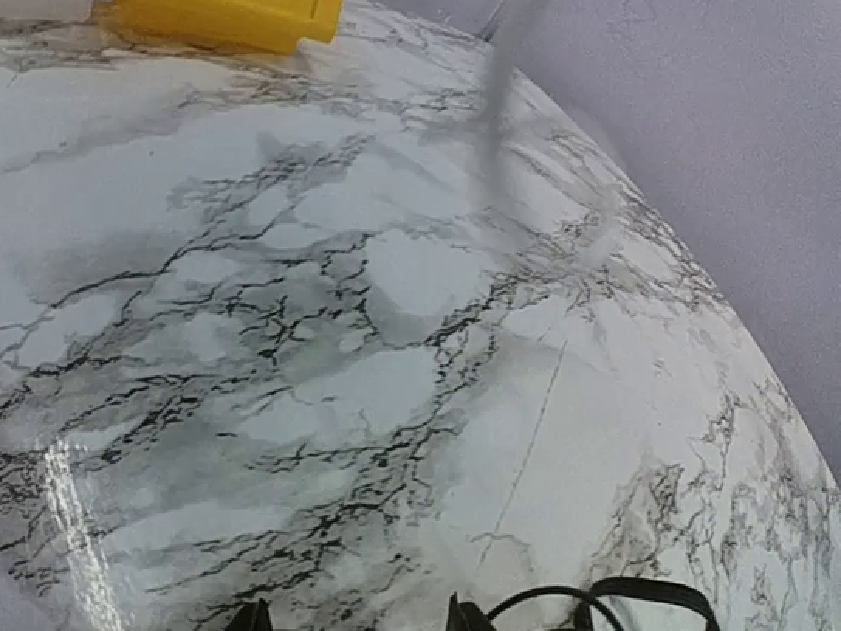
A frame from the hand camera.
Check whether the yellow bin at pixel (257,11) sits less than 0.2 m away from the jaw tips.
No.
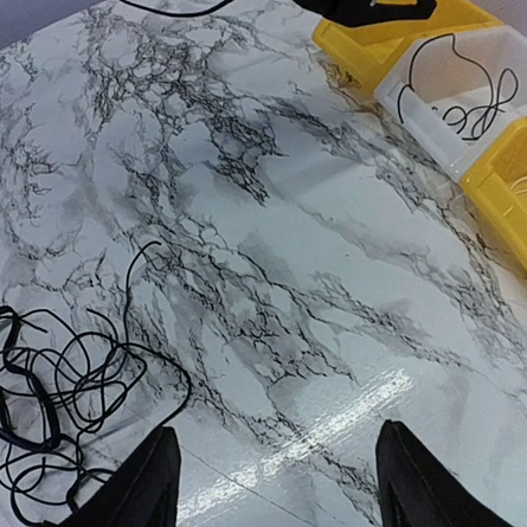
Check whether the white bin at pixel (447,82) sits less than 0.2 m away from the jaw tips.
No.
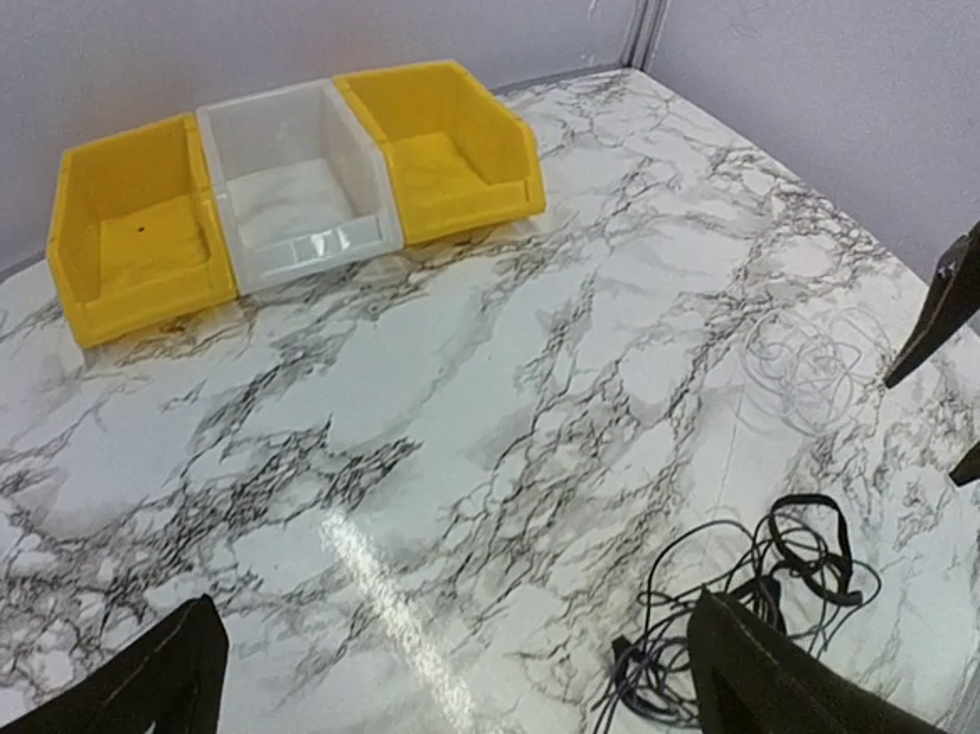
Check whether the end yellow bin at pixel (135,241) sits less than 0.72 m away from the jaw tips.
Yes.
